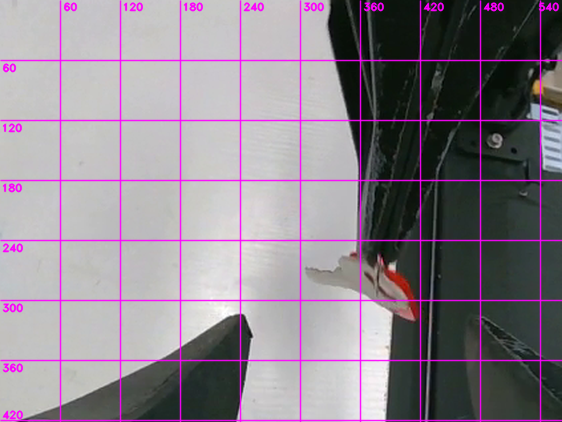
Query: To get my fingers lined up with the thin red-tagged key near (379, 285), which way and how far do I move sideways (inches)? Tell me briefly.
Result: 0.3 inches to the right, approximately.
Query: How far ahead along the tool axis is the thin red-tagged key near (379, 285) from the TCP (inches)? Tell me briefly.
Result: I'd say 0.6 inches.
